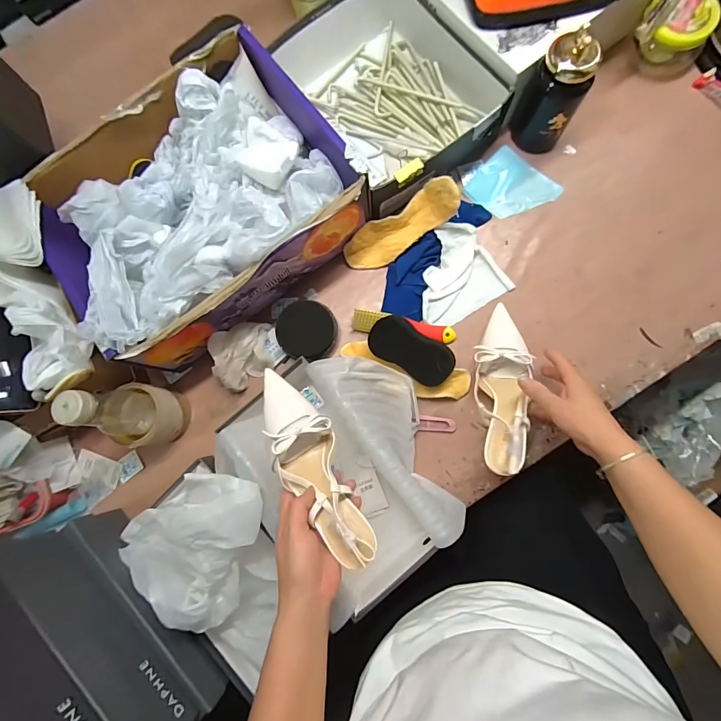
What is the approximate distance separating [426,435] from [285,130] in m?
0.49

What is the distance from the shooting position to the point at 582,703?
0.746ft

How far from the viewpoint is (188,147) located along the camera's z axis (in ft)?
1.78

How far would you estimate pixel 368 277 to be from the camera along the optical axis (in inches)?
24.32

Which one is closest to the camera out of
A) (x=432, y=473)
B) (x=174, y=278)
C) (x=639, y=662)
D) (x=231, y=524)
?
(x=639, y=662)

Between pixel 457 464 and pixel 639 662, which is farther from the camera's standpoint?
pixel 457 464

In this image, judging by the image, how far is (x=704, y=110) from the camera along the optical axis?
0.59 metres

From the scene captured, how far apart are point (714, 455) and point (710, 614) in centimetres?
75.6

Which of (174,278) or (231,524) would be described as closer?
(231,524)

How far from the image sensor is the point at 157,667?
1.471ft

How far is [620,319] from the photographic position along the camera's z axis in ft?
1.88

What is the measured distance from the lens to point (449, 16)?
0.55m

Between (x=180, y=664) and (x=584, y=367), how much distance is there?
673 mm

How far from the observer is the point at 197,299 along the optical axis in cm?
51.3

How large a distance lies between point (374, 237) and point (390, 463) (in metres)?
0.35

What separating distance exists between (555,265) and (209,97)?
1.839 feet

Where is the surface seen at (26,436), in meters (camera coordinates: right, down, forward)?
(-0.463, 0.105, 0.521)

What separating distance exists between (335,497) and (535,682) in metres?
0.22

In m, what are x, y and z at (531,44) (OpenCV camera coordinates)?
(0.236, -0.438, 0.522)

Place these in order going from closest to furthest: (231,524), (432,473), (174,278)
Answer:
(231,524) → (174,278) → (432,473)

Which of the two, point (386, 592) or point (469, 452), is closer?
point (386, 592)

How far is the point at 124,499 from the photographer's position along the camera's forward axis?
592 millimetres

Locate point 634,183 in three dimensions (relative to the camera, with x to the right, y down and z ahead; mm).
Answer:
(427, -277, 588)
